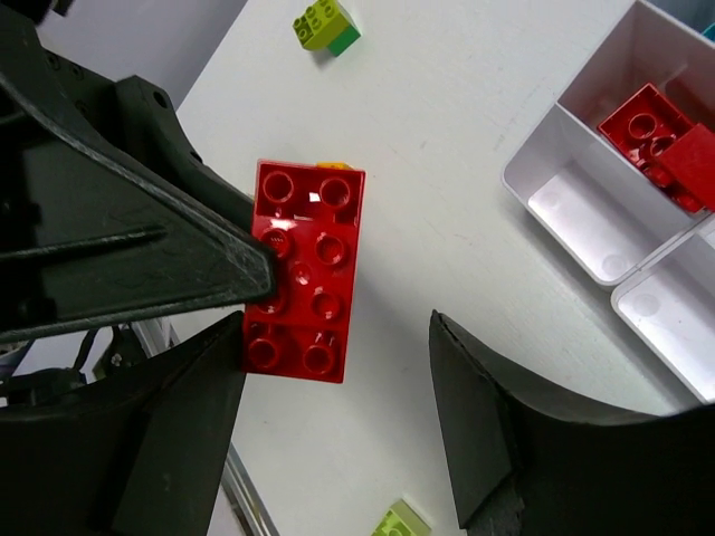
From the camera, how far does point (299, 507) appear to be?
399 mm

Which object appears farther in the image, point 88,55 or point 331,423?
point 88,55

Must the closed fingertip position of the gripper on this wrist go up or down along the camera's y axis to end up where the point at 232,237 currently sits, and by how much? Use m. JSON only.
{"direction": "up", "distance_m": 0.027}

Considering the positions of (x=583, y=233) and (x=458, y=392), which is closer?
(x=458, y=392)

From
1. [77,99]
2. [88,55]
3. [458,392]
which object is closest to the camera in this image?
[458,392]

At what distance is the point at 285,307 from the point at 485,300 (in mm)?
240

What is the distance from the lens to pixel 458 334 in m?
0.122

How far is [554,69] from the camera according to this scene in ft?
1.075

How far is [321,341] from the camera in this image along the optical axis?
0.127m

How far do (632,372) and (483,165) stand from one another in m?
0.182

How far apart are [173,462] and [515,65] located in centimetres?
36.4

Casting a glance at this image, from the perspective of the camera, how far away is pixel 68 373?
431 mm

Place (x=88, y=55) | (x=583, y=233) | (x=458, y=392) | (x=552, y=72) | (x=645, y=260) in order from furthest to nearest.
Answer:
1. (x=88, y=55)
2. (x=552, y=72)
3. (x=583, y=233)
4. (x=645, y=260)
5. (x=458, y=392)

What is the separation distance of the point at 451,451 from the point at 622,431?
0.261 ft

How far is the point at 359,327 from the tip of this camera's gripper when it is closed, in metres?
0.242

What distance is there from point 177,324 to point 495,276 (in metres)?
0.377

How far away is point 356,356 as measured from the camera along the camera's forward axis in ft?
1.269

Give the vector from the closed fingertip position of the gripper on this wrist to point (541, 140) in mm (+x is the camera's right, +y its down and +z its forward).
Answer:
(116, -97, 111)

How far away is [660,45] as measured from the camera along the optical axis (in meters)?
0.211

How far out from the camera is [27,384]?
0.399 meters

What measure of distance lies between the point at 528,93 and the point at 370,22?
0.182 meters

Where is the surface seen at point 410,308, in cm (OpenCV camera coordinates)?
(4.4, 2.9, 36.6)

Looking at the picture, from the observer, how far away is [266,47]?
495 mm

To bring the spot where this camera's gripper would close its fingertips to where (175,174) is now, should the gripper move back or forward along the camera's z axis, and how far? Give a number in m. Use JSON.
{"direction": "forward", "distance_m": 0.027}

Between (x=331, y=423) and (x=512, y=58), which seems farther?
(x=331, y=423)

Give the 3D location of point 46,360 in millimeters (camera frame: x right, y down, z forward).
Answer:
(-474, 131, 659)

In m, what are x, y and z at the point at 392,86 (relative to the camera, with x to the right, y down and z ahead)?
(0.032, -0.173, 0.400)
